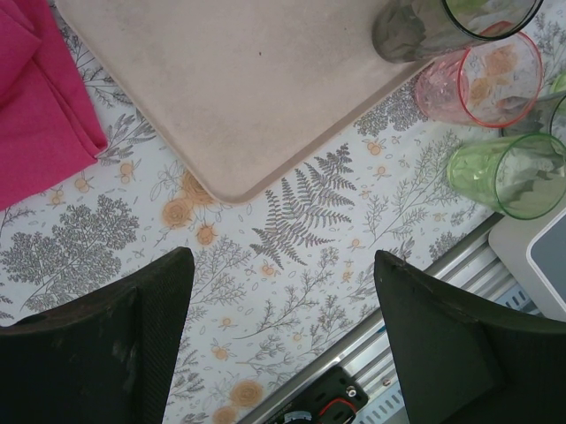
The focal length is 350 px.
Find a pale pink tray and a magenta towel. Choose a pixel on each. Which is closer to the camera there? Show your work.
Pale pink tray: at (246, 84), depth: about 35.2 cm
Magenta towel: at (51, 136), depth: about 31.0 cm
Depths: 31.0 < 35.2
Closer: magenta towel
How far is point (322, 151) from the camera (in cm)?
38.2
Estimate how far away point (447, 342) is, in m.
0.08
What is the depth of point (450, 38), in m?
0.25
